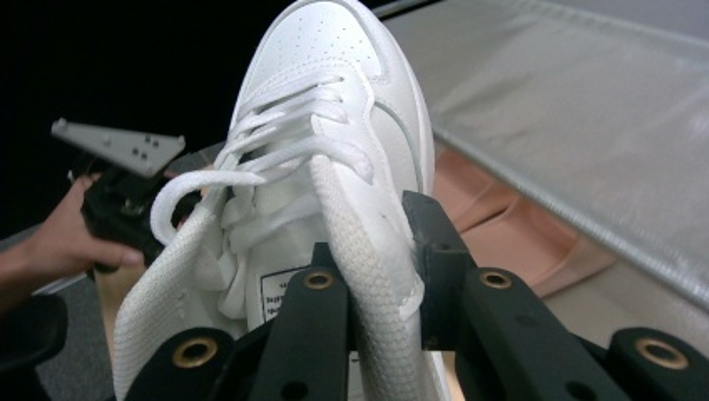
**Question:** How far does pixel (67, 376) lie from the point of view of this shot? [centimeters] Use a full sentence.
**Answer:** Pixel (67, 376) sits 107.7 cm from the camera.

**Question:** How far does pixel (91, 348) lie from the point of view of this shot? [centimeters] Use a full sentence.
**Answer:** Pixel (91, 348) sits 112.6 cm from the camera.

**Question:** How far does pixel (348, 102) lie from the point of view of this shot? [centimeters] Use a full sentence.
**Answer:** Pixel (348, 102) sits 12.8 cm from the camera.

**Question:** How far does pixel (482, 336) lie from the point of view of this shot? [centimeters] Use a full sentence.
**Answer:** Pixel (482, 336) sits 6.4 cm from the camera.

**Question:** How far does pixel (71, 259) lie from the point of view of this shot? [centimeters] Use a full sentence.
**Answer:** Pixel (71, 259) sits 31.3 cm from the camera.

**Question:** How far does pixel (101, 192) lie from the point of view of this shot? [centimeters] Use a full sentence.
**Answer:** Pixel (101, 192) sits 29.7 cm from the camera.

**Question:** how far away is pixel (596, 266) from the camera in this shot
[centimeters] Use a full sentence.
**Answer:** Pixel (596, 266) sits 36.3 cm from the camera.

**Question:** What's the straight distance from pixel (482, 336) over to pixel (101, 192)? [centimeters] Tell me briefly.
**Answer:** Straight-line distance, pixel (482, 336) to pixel (101, 192): 32.9 cm.

